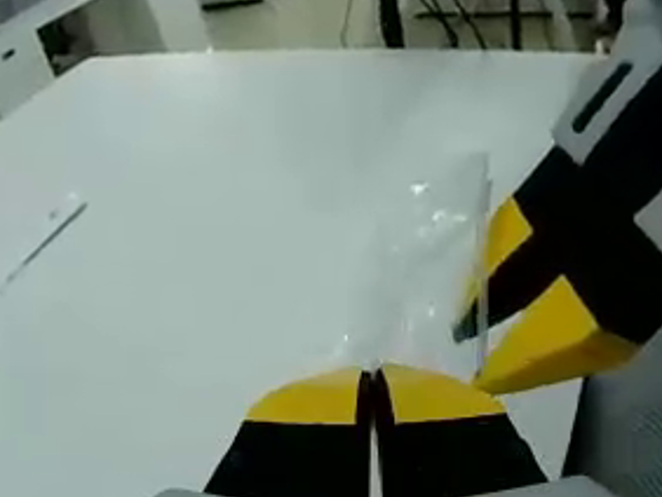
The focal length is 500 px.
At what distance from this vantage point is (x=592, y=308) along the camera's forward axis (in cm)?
12.0

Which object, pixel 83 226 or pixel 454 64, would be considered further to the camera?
pixel 454 64

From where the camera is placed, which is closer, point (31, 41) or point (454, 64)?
point (454, 64)

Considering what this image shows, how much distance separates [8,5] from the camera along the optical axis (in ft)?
9.69

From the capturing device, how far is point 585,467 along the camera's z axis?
255mm

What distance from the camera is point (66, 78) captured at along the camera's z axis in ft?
3.54

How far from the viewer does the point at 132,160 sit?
25.97 inches

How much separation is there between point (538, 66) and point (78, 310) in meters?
0.63

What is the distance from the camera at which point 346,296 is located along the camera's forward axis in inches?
15.95

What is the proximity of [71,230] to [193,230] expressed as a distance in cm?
18.7

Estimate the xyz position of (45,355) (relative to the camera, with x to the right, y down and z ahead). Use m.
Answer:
(-0.273, 0.117, 0.421)

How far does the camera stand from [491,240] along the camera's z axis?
0.17 meters

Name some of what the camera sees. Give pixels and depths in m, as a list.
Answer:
- large white table (137,256): 0.501 m
- thin pale strip (1,275): 0.526 m

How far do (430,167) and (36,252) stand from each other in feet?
1.59

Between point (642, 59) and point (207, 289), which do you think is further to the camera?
point (207, 289)

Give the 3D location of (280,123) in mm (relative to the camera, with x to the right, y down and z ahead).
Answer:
(-68, -164, 641)

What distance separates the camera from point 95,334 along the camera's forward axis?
431mm

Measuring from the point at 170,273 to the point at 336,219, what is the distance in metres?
0.17
